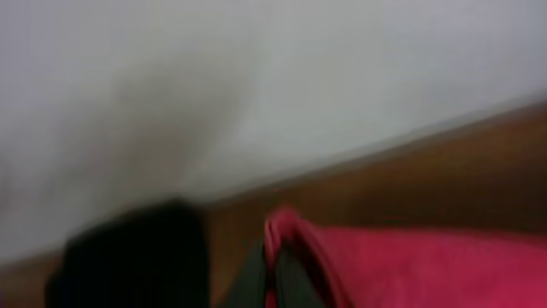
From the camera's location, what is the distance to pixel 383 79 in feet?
0.615

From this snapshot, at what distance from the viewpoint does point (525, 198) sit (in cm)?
21.5

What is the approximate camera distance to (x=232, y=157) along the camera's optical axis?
0.246 meters

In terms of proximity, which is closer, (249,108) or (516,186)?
(249,108)

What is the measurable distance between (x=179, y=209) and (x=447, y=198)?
27.5cm

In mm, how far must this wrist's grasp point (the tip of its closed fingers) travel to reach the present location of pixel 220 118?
126

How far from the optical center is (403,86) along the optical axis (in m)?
0.196

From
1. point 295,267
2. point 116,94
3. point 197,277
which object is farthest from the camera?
point 197,277

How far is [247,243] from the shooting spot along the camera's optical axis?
29.8cm

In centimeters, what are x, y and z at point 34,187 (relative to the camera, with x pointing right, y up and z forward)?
(-22.0, -3.1, 25.2)

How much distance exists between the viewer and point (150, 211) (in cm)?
33.4

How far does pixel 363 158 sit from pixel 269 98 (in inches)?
5.17

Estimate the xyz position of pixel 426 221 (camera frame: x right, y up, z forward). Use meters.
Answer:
(0.131, -0.057, 0.237)

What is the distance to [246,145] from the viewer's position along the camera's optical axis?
0.231m

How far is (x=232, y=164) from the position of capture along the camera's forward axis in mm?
256

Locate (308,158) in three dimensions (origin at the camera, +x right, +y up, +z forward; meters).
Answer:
(0.032, -0.004, 0.262)

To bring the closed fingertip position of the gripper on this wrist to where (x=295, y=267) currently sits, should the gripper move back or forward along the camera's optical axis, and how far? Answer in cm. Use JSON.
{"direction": "back", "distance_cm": 2.4}

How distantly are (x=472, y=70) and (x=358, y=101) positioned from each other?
0.080m

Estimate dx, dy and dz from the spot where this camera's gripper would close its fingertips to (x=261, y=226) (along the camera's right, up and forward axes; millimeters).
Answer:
(-12, -44, 203)

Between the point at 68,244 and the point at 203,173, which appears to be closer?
the point at 203,173

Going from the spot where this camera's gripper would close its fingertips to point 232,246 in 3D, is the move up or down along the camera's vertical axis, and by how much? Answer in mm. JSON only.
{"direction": "down", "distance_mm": 67}

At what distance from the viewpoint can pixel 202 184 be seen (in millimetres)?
282

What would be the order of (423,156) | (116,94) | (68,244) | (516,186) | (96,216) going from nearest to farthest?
1. (116,94)
2. (516,186)
3. (423,156)
4. (96,216)
5. (68,244)

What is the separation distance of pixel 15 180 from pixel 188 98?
188 mm

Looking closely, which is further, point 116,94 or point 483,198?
point 483,198

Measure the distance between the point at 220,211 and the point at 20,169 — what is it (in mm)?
187

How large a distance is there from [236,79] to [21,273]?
0.522 metres
